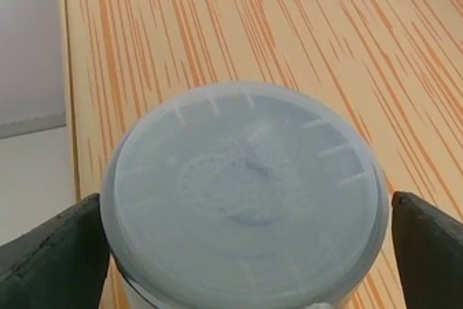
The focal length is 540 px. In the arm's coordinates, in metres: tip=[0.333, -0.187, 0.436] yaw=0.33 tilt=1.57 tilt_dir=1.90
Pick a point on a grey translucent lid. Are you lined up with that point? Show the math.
Grey translucent lid: pixel (246, 198)
Spot straight below the gripper: (250, 207)
Error right in the picture ≈ -0.003 m
Error up in the picture ≈ -0.018 m
Picture right, in the arm's axes = (cos(yaw), sin(yaw)) = (cos(0.33), sin(0.33)) = (0.946, 0.324)
Picture up, in the arm's axes = (-sin(yaw), cos(yaw)) = (-0.324, 0.946)
Move = error right × picture right + error up × picture up = -0.003 × (0.946, 0.324) + (-0.018) × (-0.324, 0.946) = (0.003, -0.018) m
Target = tip + move = (0.333, -0.187) + (0.003, -0.018) = (0.336, -0.205) m
Length of the move = √(0.003² + (-0.018)²) = 0.018 m
Lined up (within 0.02 m)? 0.018 < 0.02, so yes
